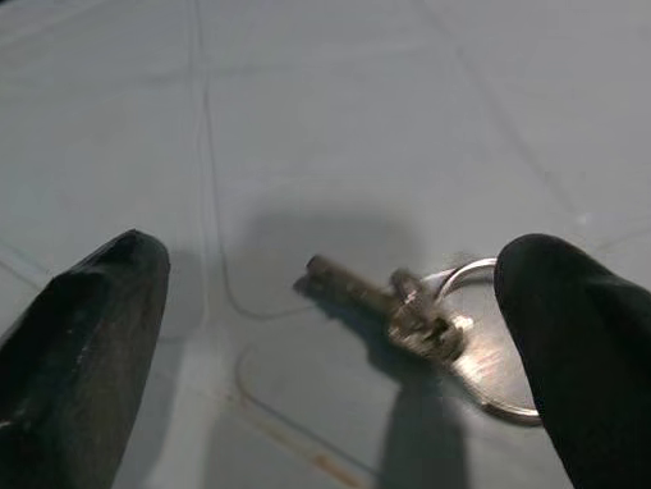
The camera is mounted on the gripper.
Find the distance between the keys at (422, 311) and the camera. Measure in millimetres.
134
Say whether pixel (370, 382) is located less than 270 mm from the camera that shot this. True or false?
true
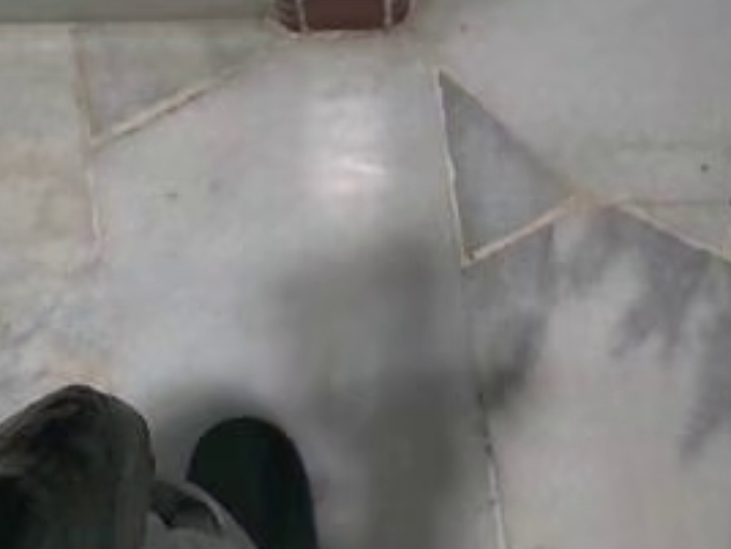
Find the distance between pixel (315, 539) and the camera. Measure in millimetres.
629
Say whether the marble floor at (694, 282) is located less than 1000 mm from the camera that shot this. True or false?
true
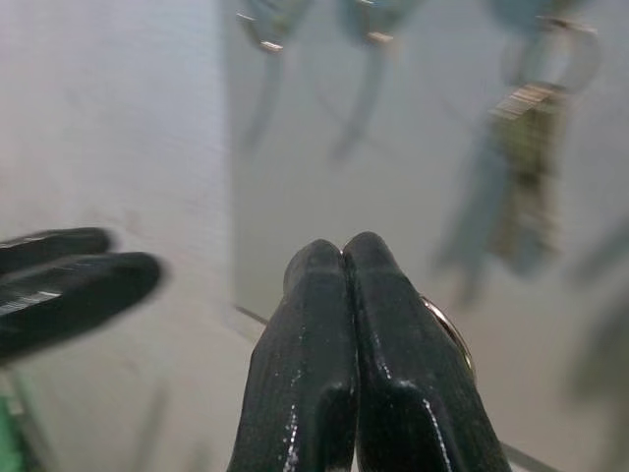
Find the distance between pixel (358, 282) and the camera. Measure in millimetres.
75
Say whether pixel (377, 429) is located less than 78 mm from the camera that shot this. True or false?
true
